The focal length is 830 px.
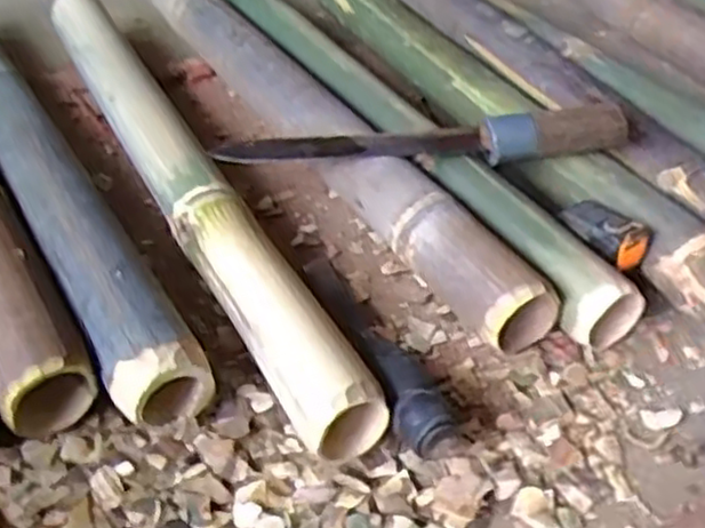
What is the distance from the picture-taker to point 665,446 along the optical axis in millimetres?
527

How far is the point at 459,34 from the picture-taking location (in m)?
0.797

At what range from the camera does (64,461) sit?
50.0cm

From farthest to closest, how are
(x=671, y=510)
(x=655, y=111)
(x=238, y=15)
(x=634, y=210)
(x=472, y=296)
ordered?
(x=238, y=15), (x=655, y=111), (x=634, y=210), (x=472, y=296), (x=671, y=510)

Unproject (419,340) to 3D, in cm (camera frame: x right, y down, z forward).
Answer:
(4.6, 5.2, 57.6)

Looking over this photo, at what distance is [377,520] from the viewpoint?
47.2 cm

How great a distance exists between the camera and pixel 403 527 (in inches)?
18.37

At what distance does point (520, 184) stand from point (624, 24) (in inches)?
14.30

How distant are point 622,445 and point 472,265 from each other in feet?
0.471

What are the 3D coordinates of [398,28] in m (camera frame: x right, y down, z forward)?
(0.047, -0.240, 0.831)

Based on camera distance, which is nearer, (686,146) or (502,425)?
(502,425)

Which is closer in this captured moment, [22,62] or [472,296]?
[472,296]

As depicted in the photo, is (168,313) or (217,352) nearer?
(168,313)

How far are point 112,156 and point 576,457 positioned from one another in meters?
0.469

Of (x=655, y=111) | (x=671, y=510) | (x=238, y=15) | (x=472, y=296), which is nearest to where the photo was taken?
(x=671, y=510)

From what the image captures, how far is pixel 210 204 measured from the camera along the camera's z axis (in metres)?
0.595

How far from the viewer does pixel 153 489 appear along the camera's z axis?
486 mm

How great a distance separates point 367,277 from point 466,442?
161 mm

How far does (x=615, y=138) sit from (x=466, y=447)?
11.15 inches

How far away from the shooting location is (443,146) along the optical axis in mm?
640

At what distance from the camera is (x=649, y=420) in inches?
21.28

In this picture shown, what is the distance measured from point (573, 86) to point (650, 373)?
26.7 centimetres

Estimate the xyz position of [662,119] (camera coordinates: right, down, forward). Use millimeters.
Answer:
(254, -119, 683)
